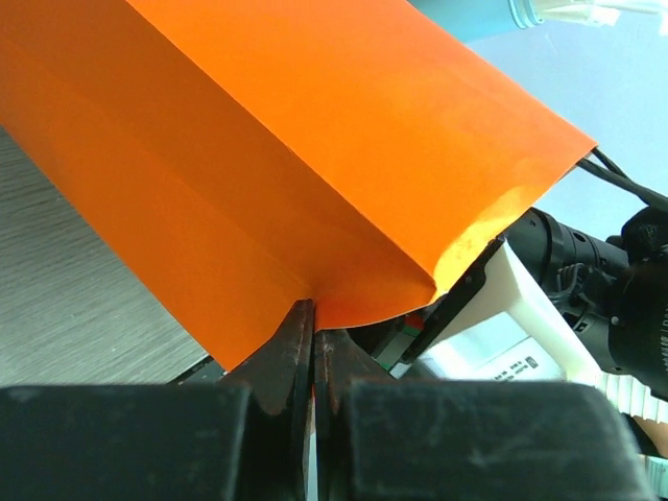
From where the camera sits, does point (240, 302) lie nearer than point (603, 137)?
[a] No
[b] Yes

b

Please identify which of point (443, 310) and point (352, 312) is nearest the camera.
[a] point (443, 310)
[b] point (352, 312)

b

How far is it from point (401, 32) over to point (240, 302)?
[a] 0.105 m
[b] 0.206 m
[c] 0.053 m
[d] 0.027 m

a

